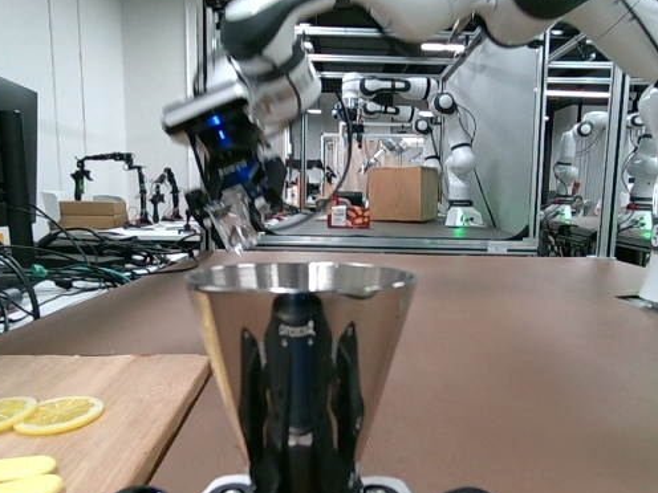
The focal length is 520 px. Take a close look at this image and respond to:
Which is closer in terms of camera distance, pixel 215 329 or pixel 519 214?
pixel 215 329

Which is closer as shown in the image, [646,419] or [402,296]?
[402,296]

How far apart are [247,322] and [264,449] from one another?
2.8 cm

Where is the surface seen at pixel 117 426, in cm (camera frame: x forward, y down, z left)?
(36.4, 12.8, 15.0)

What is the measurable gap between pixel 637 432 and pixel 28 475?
16.69 inches

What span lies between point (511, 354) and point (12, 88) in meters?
1.162

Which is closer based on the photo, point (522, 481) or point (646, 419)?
point (522, 481)

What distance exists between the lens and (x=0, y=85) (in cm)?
109.6

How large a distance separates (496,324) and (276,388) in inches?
26.40

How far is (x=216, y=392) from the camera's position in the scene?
46.7 cm

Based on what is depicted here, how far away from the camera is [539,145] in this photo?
6.839ft

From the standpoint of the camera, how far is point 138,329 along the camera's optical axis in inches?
26.85

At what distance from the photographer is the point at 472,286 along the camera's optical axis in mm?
1017

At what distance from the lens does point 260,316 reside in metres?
0.099

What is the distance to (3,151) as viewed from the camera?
1015 millimetres

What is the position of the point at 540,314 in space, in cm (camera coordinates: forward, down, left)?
(77.4, 10.5, -32.5)

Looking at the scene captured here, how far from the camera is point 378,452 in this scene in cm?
36.1
